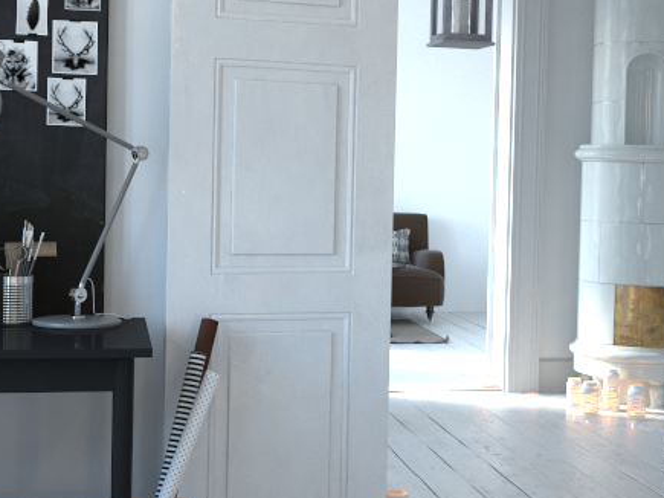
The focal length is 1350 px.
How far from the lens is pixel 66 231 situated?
3.87 m

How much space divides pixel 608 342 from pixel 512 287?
2.10 ft

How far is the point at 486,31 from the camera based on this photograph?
548 cm

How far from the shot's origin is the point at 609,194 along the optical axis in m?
6.86

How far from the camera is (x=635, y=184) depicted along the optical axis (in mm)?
6776

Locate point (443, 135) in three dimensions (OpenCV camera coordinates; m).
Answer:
(0.93, -0.95, 11.27)

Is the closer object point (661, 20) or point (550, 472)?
point (550, 472)

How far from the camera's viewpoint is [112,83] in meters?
3.92

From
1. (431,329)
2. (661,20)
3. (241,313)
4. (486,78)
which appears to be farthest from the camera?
(486,78)

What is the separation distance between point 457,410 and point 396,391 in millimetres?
579

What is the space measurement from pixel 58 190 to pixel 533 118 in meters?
3.86

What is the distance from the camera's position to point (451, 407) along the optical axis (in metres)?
6.82

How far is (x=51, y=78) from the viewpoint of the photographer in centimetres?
384

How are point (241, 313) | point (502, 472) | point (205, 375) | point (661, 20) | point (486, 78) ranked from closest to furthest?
point (205, 375), point (241, 313), point (502, 472), point (661, 20), point (486, 78)

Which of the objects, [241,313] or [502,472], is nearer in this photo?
[241,313]

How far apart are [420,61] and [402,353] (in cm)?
330

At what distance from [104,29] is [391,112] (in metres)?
0.85

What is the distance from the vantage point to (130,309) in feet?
13.0

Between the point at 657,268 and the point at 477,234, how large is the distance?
461 cm

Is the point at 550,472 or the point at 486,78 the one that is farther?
the point at 486,78

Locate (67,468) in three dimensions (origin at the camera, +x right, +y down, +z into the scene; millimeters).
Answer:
(-752, 627, 3971)

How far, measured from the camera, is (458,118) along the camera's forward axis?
444 inches

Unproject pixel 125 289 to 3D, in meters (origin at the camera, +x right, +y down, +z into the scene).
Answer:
(-0.59, 0.12, 3.97)
